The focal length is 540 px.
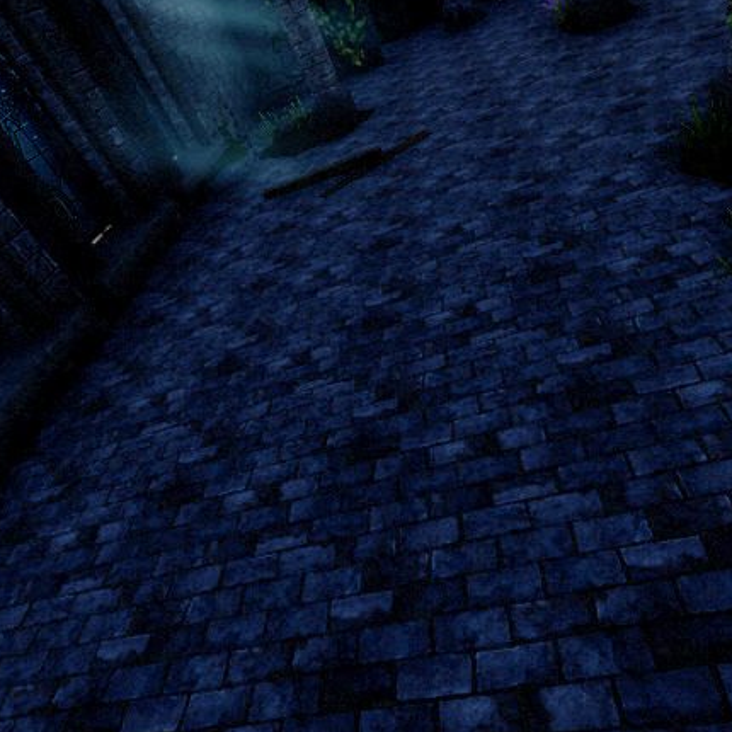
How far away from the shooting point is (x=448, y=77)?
1062 cm

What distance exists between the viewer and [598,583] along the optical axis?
2381mm

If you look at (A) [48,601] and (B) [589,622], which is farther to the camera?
(A) [48,601]

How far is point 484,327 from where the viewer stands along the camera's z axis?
4.19 metres

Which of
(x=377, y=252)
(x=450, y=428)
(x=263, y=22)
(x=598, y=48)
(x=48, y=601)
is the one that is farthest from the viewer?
(x=263, y=22)

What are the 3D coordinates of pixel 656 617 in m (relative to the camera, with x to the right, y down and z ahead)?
(1.24, 1.07, 2.18)

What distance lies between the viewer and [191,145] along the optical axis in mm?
10605

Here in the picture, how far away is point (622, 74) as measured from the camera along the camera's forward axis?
7.27 meters

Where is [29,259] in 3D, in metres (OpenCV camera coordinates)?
(-3.57, -1.12, 6.22)

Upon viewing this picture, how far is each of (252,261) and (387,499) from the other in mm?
4670

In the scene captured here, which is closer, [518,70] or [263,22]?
[518,70]

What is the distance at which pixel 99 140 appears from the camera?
7768mm

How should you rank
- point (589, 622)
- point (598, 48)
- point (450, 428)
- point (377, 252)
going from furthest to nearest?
point (598, 48), point (377, 252), point (450, 428), point (589, 622)

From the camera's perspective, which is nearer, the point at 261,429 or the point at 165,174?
the point at 261,429

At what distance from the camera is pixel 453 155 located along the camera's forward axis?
24.0 feet

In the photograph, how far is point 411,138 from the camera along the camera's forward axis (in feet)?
27.8

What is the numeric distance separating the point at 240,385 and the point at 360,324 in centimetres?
119

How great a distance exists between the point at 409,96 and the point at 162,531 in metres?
9.52

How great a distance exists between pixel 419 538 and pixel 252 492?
1358 millimetres

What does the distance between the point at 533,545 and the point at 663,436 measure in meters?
0.95

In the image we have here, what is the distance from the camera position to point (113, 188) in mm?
8059

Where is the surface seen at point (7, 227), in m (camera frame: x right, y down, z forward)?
(-3.70, -1.42, 6.08)

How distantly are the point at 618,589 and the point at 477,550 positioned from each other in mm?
706
